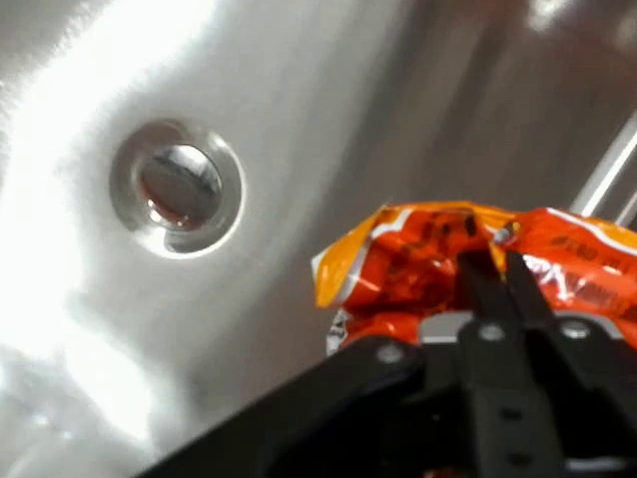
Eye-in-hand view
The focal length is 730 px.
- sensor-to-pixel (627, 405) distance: 0.10 m
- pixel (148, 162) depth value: 0.36 m
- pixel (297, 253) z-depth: 0.35 m
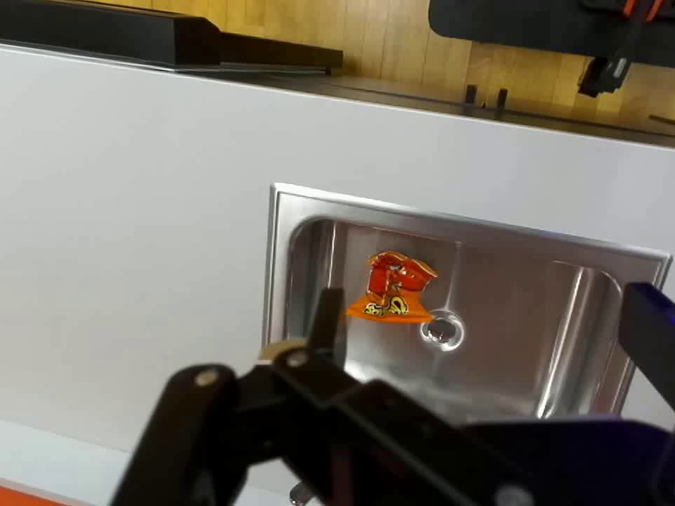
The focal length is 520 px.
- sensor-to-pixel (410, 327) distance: 0.78 m
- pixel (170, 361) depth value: 0.79 m
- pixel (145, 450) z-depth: 0.09 m
